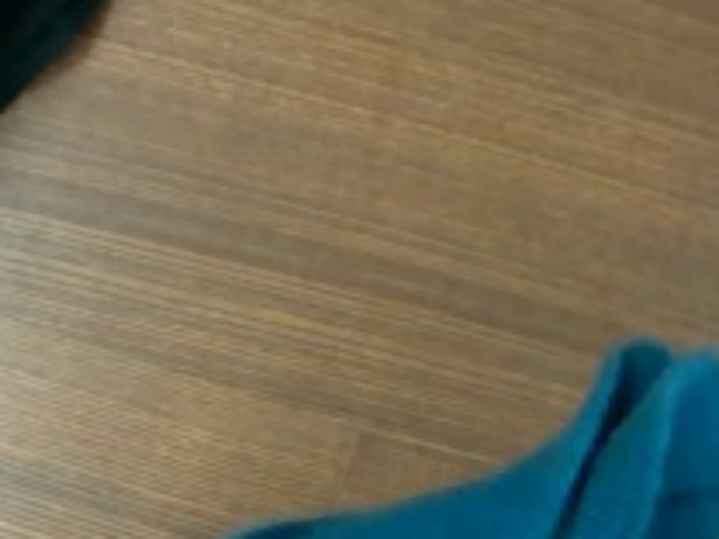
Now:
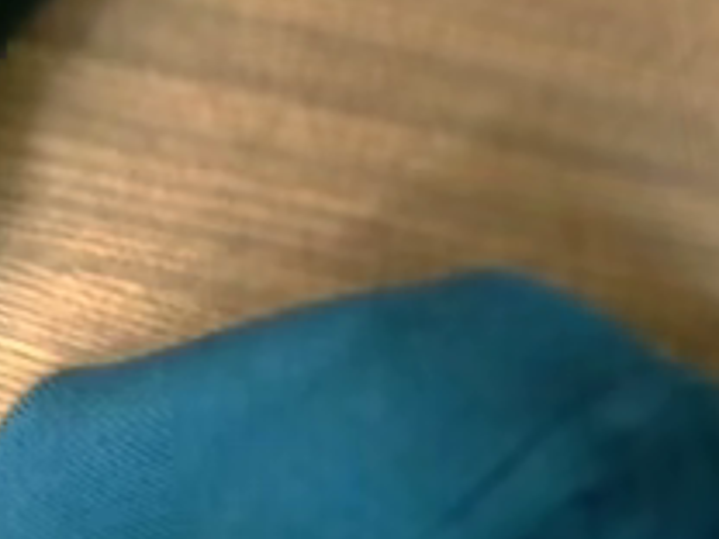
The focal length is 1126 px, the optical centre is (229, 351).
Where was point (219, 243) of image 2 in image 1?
[14, 286]
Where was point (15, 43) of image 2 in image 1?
out of view
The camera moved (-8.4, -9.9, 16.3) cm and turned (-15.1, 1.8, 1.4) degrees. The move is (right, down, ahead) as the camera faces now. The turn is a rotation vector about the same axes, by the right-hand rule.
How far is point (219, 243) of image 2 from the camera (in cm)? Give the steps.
In image 1: (14, 286)
Lens distortion: small
Without the rotation = (14, 286) rotated by (15.1, -1.8, -1.4) degrees = (-41, -19)
Disparity in y = -19 − 243 = -262 px
Pixels from centre = -19 − 351 = -370 px
Depth = (focal length × move down − pixels from centre × move ahead) ÷ disparity = (1126 × (-9.9) − (-370) × 16.3) ÷ (-262) = (-11147.4 − (-6031)) ÷ (-262) = -5116.4 ÷ (-262) = 19.5 cm
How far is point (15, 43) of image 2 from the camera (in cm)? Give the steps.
In image 1: out of view, so can't triangulate
Depth by eye ≈ 18.7 cm
